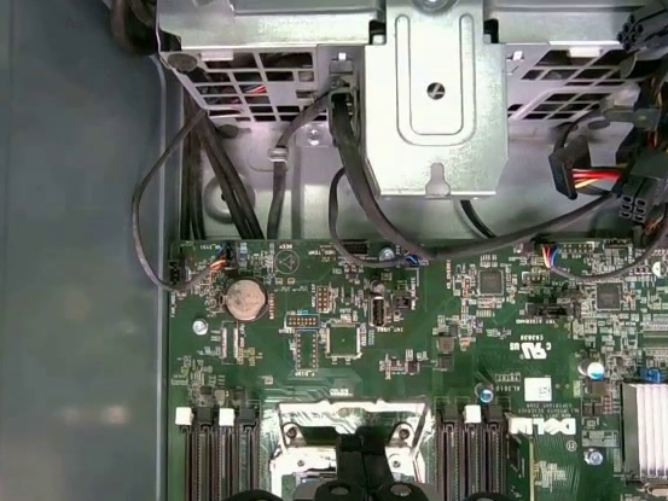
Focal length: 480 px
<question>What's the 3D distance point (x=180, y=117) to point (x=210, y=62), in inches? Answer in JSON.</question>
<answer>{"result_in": 2.8}</answer>
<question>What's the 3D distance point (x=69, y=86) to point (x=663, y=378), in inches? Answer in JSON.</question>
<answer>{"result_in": 11.4}</answer>
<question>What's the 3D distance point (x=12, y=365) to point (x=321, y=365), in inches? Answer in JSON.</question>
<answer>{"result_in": 5.7}</answer>
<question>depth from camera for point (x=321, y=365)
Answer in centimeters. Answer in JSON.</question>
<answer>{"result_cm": 24.0}</answer>
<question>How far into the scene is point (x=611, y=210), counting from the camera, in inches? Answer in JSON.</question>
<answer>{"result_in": 10.2}</answer>
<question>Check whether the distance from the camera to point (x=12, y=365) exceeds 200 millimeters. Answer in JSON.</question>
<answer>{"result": false}</answer>
